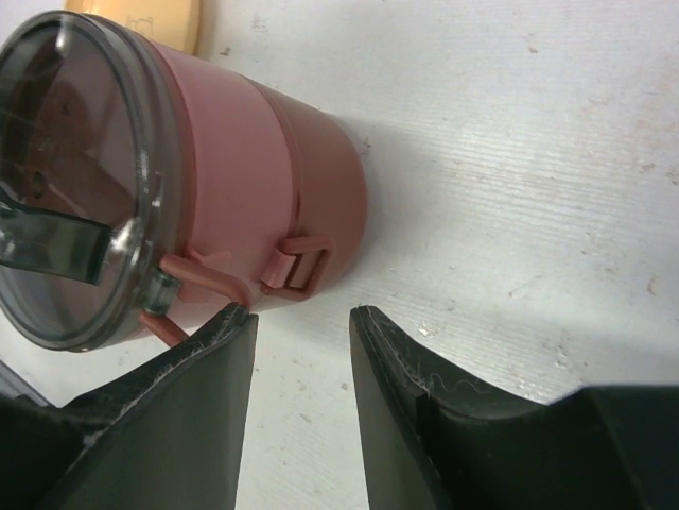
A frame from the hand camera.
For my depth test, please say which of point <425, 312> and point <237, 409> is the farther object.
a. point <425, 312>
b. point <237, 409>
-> a. point <425, 312>
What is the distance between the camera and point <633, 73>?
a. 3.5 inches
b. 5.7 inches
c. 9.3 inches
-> c. 9.3 inches
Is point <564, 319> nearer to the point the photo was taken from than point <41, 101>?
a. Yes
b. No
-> b. No
